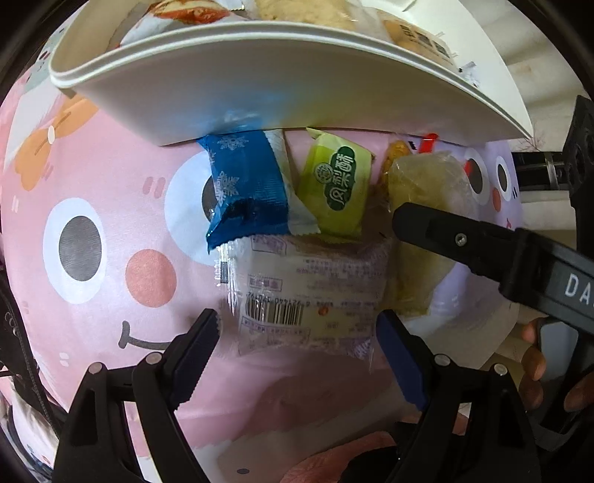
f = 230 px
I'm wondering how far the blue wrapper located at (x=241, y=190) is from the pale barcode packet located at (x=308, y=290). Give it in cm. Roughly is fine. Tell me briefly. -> 5 centimetres
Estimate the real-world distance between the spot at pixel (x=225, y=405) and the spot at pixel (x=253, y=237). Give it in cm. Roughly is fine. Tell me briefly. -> About 12 centimetres, straight-line.
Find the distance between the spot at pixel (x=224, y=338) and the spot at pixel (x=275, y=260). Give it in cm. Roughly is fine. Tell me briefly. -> Roughly 6 centimetres in a straight line.
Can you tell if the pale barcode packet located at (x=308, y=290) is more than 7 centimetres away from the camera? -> yes
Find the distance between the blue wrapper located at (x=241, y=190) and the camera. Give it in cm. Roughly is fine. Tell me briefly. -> About 9 centimetres.
